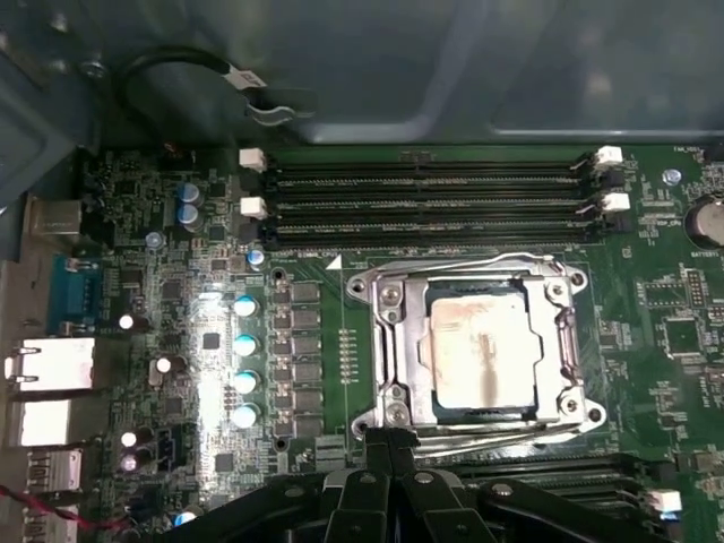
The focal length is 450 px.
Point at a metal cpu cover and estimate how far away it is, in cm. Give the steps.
Pixel: (473, 336)
Opposite edges: (374, 355), (575, 345)
Size in pixels = sqrt((575 - 374)^2 + (355 - 345)^2) = 201 px
Physical size: about 8.2 cm
Distance from the camera = focal length * physical size / size in pixels = 450 * 8.2 / 201 = 18.4 cm
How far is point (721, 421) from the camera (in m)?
0.186
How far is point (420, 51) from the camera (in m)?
0.144
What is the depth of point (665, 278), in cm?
19.5
